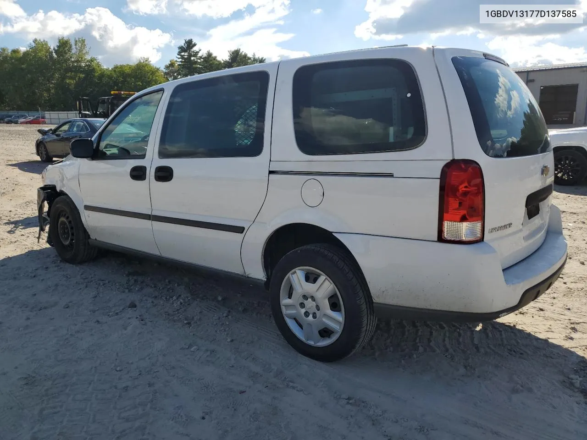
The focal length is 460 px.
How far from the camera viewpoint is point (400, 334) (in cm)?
344

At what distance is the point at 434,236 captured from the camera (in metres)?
2.50

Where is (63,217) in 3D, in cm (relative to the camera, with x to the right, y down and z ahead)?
(-259, -3, 515)

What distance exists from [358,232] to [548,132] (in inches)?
66.8

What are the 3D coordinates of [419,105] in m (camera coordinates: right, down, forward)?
(0.71, -0.64, 2.58)

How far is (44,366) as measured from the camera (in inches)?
120

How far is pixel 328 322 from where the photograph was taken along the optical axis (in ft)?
9.73

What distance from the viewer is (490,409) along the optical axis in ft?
8.46

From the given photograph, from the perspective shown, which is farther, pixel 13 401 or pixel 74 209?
pixel 74 209

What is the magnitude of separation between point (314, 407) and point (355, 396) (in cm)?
26

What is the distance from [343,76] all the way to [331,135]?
1.25 ft

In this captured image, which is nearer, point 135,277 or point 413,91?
point 413,91

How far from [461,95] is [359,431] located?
6.23ft

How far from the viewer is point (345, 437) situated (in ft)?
7.82

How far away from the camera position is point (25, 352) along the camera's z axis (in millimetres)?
3242

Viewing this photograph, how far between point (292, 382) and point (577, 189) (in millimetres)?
8569

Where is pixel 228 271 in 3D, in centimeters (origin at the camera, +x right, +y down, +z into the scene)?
(-51, 40, 357)

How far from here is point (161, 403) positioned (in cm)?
268

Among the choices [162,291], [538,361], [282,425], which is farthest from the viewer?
[162,291]

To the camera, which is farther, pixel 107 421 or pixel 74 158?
pixel 74 158

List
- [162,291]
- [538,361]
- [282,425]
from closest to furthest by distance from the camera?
[282,425], [538,361], [162,291]

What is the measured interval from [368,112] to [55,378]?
258 centimetres

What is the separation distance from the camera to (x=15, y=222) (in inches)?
280
